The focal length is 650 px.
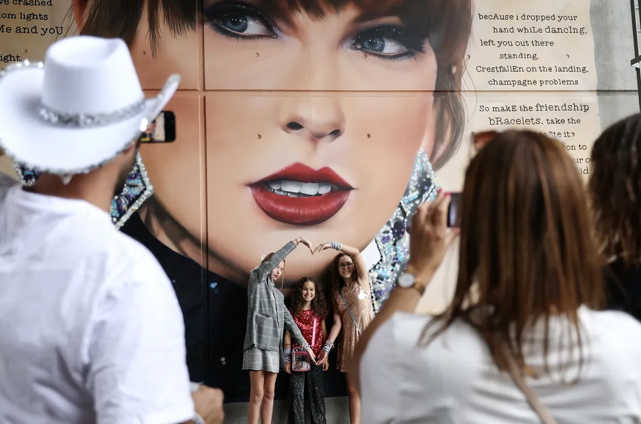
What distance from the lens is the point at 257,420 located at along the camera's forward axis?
5.43m

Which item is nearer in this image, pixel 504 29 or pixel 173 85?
pixel 173 85

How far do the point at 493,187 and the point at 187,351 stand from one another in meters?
4.53

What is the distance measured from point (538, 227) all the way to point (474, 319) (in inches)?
8.6

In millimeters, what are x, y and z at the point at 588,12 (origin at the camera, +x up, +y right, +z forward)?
(1886, 2535, 6226)

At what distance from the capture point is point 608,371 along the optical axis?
125 centimetres

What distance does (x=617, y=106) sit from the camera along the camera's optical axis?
20.4 feet

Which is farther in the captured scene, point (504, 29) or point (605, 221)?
point (504, 29)

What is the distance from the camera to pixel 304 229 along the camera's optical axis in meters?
5.72

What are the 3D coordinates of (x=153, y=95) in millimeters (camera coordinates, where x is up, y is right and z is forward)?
(1013, -1454, 5609)

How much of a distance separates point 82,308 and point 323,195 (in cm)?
470

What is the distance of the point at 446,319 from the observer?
1.28 m

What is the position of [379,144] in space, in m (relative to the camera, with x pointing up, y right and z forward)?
(0.60, 0.52, 5.82)

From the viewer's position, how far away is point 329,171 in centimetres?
572

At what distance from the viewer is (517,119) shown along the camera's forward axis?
20.0 feet

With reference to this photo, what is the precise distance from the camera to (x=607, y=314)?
1329 millimetres

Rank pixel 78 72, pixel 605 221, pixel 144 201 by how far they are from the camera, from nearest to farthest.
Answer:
pixel 78 72 < pixel 605 221 < pixel 144 201

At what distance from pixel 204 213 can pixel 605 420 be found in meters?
4.57

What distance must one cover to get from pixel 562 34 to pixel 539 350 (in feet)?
18.5

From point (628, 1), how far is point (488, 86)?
1.62 metres

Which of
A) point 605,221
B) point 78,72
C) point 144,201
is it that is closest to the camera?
point 78,72

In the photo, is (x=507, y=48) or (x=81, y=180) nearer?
(x=81, y=180)

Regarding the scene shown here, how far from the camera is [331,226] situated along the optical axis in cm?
577
